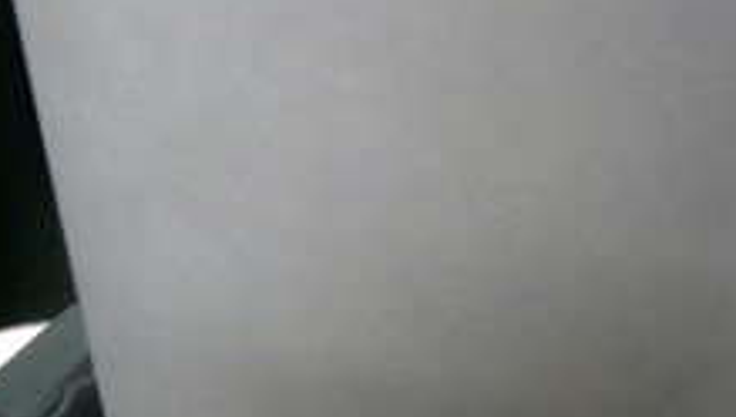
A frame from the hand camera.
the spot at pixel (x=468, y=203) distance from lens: 4.2 cm
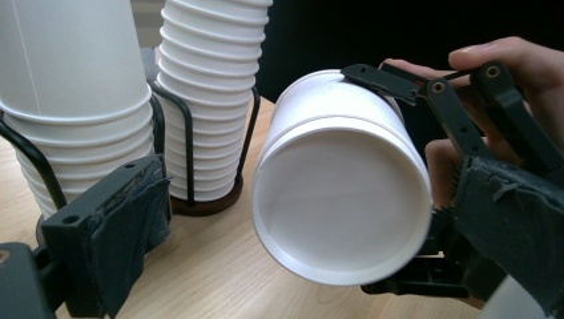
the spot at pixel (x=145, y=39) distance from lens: 160.2 cm
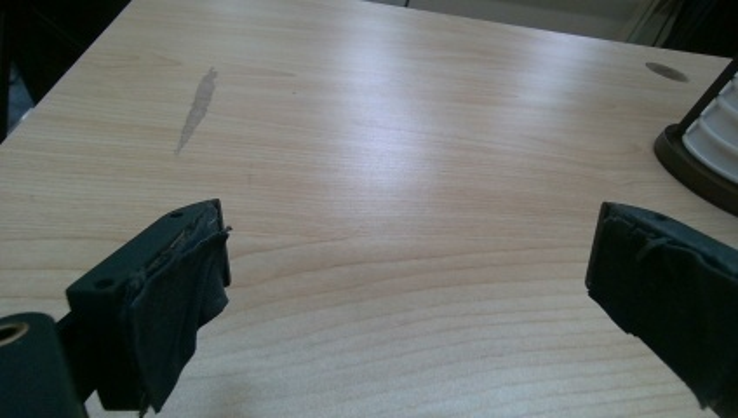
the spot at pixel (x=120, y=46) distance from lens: 24.4 cm
